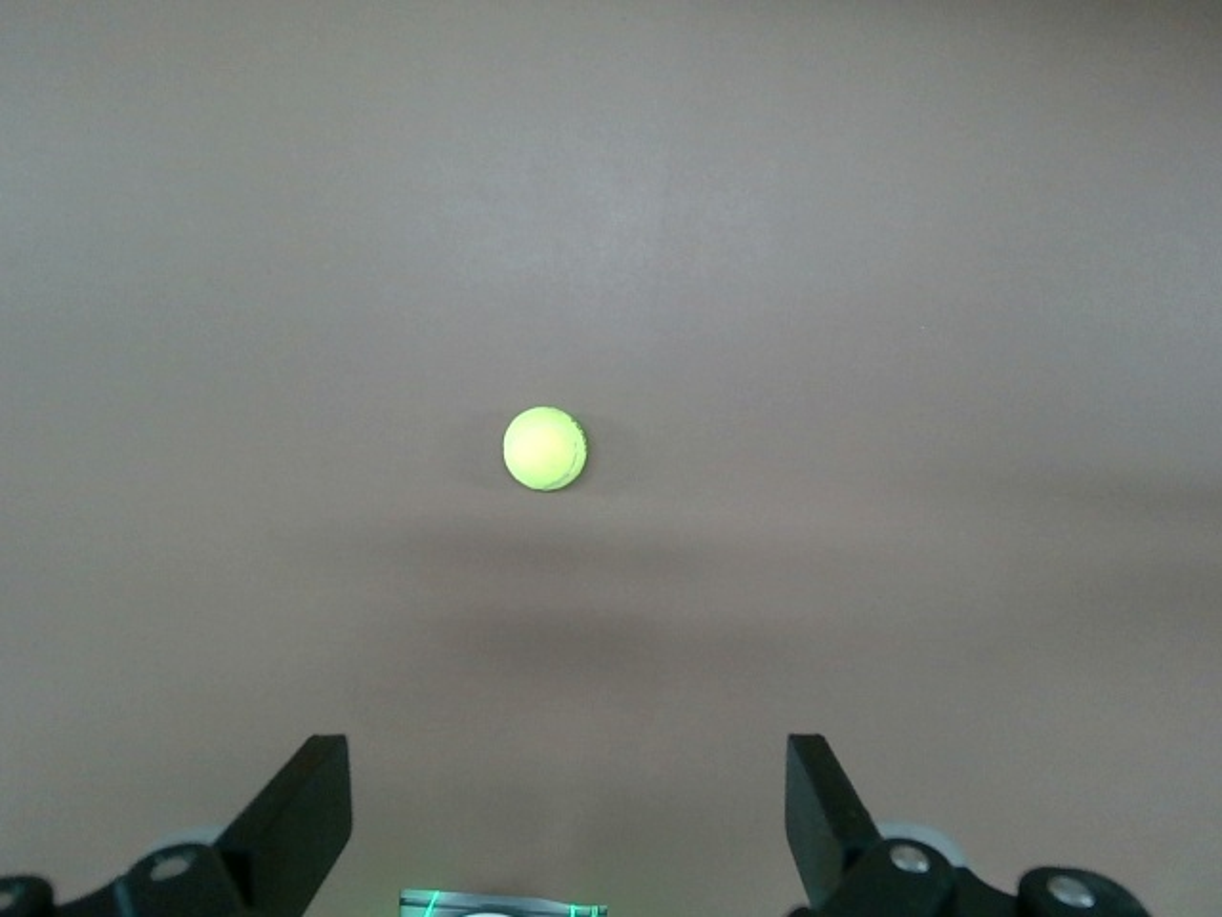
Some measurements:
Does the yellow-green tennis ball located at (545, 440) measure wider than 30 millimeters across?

Yes

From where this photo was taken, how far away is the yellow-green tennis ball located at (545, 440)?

22.2 inches

